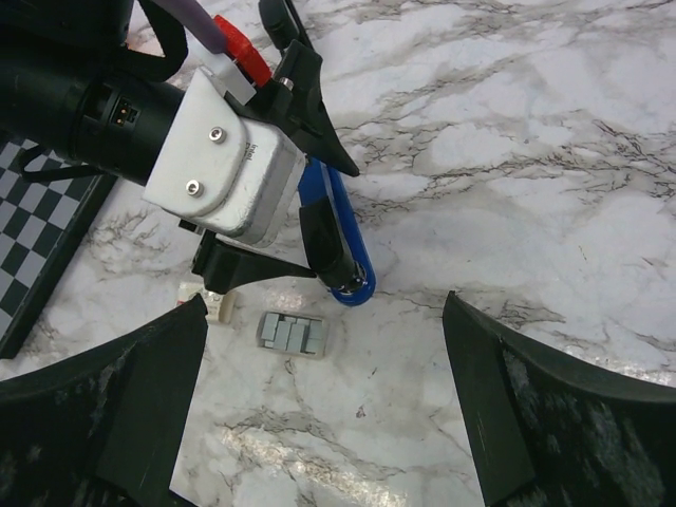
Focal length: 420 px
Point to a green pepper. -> no green pepper in view
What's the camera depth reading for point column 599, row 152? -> 0.301 meters
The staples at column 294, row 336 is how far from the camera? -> 0.327 meters
